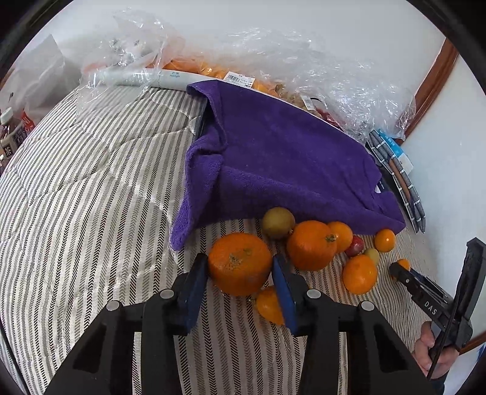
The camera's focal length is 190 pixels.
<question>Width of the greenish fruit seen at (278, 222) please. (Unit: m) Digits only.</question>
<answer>0.025</answer>
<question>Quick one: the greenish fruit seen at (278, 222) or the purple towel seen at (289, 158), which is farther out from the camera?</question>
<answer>purple towel</answer>
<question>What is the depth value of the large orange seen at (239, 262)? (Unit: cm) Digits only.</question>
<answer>10.5</answer>
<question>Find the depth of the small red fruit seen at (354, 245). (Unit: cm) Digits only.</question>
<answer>16.7</answer>
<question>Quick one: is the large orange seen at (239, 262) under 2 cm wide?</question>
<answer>No.</answer>
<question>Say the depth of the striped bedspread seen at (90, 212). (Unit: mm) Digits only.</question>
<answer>110</answer>
